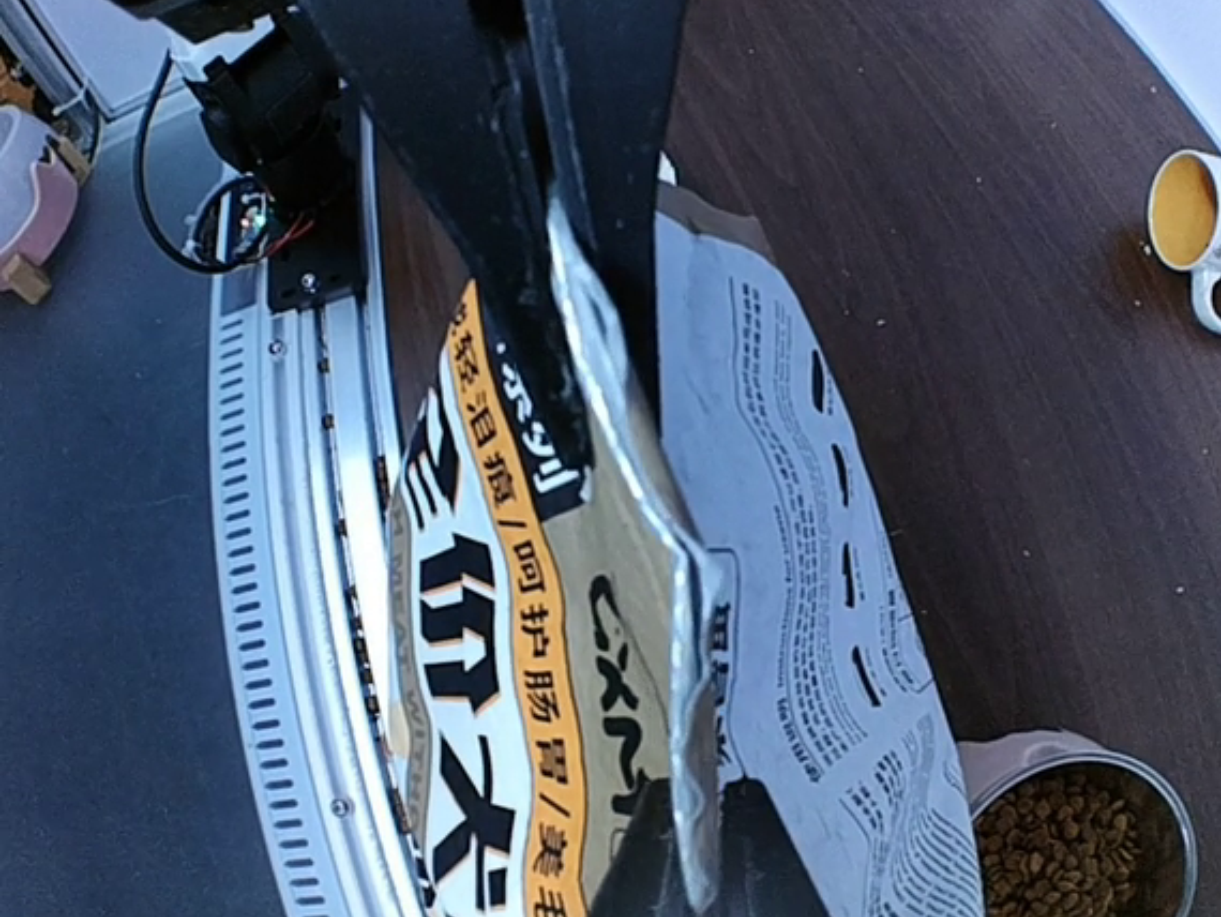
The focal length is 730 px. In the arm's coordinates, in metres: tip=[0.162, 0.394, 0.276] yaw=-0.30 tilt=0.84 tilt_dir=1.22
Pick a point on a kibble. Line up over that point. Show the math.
Kibble: at (1059, 836)
Where the gripper would land: (708, 808)
Error right in the image ≈ 0.173 m
Error up in the image ≈ -0.055 m
Image right, in the arm's axes = (cos(yaw), sin(yaw)) = (cos(-0.30), sin(-0.30)) = (0.955, -0.296)
Image up, in the arm's axes = (-sin(yaw), cos(yaw)) = (0.296, 0.955)
Move = error right * image right + error up * image up = 0.173 * (0.955, -0.296) + (-0.055) * (0.296, 0.955) = (0.149, -0.104) m
New position = tip + move = (0.162, 0.394) + (0.149, -0.104) = (0.311, 0.290) m
Length of the move = sqrt(0.149^2 + (-0.104)^2) = 0.182 m
Lined up before moving (within 0.02 m)? 0.182 >= 0.02, so no
